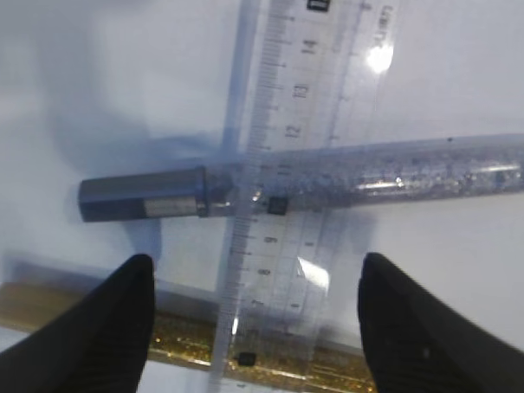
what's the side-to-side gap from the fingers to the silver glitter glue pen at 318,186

The TCP must translate sideways to align with the silver glitter glue pen at 318,186, by 1.6 cm to the right.

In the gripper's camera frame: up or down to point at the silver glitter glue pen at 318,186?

Pointing the TCP at the silver glitter glue pen at 318,186 means moving it in the image up.

